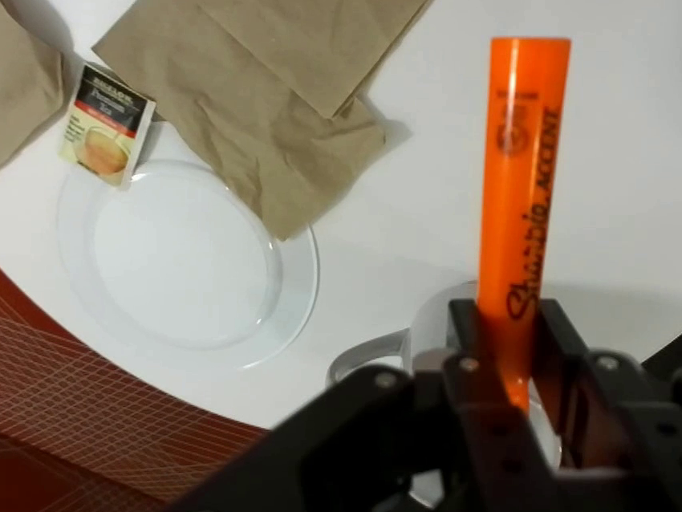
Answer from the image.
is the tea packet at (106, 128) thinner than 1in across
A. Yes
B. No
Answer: B
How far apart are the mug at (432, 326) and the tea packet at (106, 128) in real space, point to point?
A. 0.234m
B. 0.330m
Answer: A
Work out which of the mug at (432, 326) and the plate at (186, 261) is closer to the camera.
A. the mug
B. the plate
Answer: A
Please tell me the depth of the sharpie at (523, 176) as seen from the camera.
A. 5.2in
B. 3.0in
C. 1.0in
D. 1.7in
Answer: A
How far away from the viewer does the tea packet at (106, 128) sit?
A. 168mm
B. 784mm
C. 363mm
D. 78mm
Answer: C
